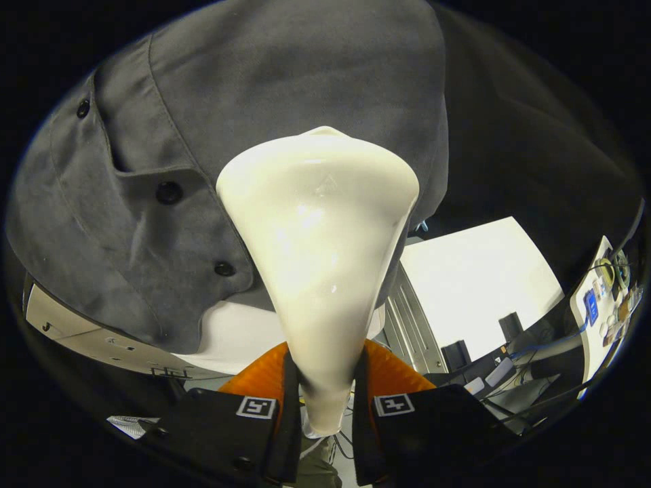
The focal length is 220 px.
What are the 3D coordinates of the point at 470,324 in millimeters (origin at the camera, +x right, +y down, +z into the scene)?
(375, 238, 432)

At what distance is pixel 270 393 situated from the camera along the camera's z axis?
7.4cm

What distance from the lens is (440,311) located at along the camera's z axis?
484 millimetres

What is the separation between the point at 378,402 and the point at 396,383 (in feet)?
0.081

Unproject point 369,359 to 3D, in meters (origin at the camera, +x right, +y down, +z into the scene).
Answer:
(0.025, 0.077, 0.109)

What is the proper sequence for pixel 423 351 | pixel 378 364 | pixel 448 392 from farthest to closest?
pixel 423 351 > pixel 378 364 > pixel 448 392

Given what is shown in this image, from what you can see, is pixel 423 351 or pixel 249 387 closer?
pixel 249 387

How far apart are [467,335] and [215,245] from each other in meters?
0.578

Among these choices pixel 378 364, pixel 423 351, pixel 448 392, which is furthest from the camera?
pixel 423 351

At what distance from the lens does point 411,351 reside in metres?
0.659

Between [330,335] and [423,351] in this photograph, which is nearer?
[330,335]

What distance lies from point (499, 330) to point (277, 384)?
1.987ft

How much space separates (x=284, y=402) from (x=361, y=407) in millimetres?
33

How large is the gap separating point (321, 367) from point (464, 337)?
0.507 meters

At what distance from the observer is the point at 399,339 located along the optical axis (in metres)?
0.813

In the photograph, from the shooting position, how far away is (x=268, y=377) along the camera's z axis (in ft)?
0.293

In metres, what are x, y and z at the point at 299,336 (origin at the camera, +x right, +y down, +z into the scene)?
(-0.014, 0.058, 0.108)

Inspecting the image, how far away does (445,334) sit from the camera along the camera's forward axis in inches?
17.25

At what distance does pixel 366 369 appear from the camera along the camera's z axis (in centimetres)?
9.7

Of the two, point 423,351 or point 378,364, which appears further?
point 423,351

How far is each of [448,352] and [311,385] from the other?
468 millimetres

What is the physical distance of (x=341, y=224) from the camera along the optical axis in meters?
0.110

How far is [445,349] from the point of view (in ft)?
1.332
